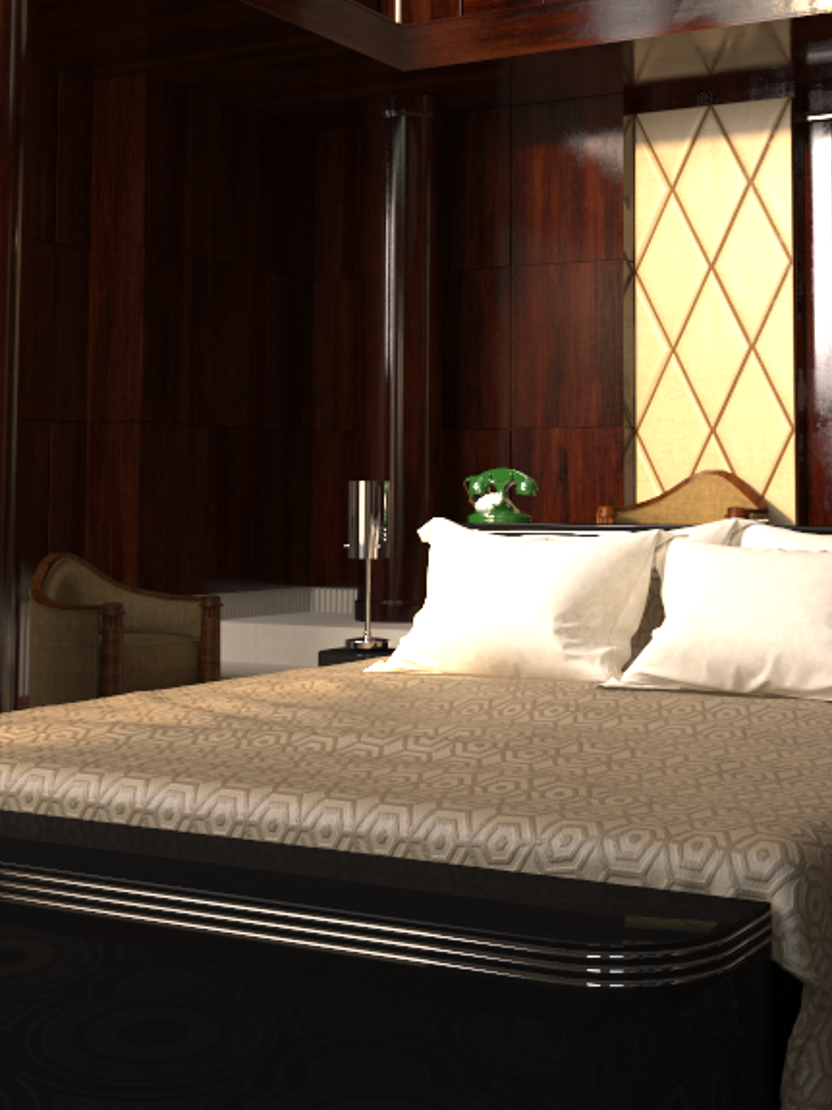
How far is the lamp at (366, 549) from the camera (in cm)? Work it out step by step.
Endpoints: (369, 480), (368, 653)
True size ≈ 40.5 cm
Size in pixels = √((369 - 368)² + (653 - 480)²) = 173 px
Focal length ≈ 1710 px
Depth = focal length × true size / size in pixels = 1710 × 40.5 / 173 = 400.3 cm
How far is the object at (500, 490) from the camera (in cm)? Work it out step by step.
Endpoints: (465, 488), (537, 488)
True size ≈ 17.2 cm
Size in pixels = 537 - 465 = 72 px
Depth = focal length × true size / size in pixels = 1710 × 17.2 / 72 = 408.5 cm
